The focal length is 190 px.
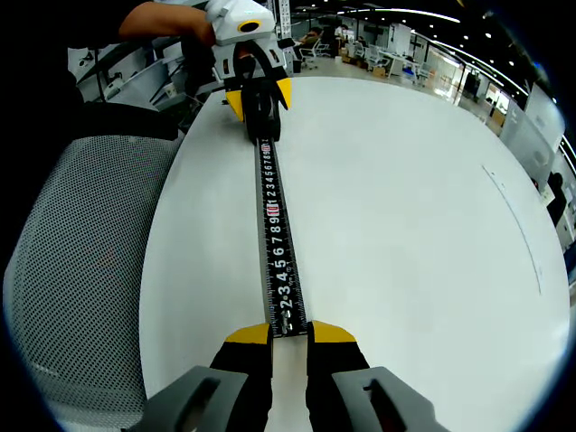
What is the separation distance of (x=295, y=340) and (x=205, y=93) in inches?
50.64

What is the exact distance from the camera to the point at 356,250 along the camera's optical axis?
149 mm

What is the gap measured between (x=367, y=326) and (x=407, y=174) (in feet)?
0.575

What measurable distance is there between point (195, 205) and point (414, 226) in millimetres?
223

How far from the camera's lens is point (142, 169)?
0.718 feet

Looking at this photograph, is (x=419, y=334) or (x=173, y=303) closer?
(x=419, y=334)

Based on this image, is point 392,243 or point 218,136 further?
point 218,136

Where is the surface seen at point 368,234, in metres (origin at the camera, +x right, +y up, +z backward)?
(0.070, -0.016, -0.156)

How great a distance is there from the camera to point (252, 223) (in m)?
0.170

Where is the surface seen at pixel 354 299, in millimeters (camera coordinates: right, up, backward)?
(49, -62, -127)

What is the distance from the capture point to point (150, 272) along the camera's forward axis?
0.481 ft

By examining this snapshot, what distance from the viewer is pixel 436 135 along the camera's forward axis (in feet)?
0.833

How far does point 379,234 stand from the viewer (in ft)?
0.509

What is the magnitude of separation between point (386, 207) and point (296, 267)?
0.108 metres

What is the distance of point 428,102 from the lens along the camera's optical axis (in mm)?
370

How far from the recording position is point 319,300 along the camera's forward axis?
0.129m

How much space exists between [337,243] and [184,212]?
0.510 feet

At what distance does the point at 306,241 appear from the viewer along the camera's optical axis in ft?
0.513

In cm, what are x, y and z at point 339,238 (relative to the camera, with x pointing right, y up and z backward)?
(4.3, -1.8, -15.6)

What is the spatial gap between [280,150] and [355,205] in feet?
0.373

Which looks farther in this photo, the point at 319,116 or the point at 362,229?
the point at 319,116

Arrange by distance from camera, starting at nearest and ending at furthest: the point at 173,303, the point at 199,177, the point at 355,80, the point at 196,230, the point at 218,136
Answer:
the point at 173,303 < the point at 196,230 < the point at 199,177 < the point at 218,136 < the point at 355,80

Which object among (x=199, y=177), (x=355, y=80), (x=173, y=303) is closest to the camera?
(x=173, y=303)
